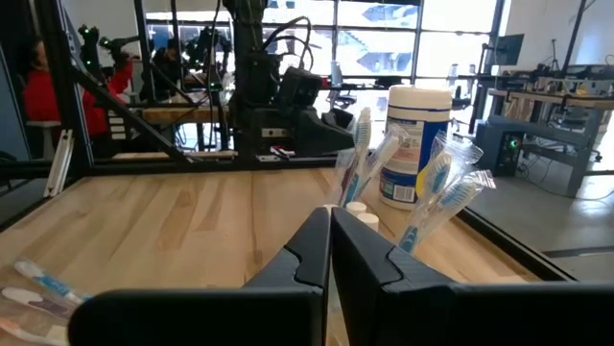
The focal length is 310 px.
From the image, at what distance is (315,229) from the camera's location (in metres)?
0.086

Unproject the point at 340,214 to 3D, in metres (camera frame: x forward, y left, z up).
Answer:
(0.097, -0.011, -0.014)

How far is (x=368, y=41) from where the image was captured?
179.95 inches

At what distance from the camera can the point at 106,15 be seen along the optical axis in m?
3.146

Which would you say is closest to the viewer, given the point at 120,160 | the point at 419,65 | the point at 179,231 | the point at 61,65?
the point at 179,231

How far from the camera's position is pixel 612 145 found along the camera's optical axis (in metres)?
3.218

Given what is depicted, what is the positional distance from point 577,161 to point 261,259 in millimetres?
3442

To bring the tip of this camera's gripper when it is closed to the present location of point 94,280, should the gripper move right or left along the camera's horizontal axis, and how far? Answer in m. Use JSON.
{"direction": "left", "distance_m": 0.267}

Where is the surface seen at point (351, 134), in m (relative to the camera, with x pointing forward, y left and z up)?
(0.373, -0.055, 0.042)

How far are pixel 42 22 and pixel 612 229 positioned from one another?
3304mm

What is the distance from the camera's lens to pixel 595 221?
236.7 centimetres

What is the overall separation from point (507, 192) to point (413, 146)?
2.859m

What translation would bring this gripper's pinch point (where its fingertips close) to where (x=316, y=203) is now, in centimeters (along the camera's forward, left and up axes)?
(48.4, -0.9, -4.5)

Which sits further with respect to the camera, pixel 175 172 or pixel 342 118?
pixel 175 172

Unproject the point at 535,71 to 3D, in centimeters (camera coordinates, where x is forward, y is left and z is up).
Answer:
(334.7, -249.6, 106.1)

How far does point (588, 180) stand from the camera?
306.8 cm

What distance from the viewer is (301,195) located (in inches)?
24.59

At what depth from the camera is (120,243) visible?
1.471 ft

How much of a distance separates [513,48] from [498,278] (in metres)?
4.129

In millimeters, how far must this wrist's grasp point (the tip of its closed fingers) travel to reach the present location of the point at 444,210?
161

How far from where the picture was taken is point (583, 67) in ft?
10.484

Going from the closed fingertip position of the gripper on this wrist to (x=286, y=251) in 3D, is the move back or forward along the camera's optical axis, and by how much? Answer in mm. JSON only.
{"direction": "back", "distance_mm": 37}

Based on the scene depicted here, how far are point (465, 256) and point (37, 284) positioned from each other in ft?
1.760

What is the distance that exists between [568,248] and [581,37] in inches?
99.12

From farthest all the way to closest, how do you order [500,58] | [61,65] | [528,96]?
[500,58] > [528,96] > [61,65]

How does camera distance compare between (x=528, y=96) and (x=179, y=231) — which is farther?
(x=528, y=96)

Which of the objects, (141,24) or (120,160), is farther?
(141,24)
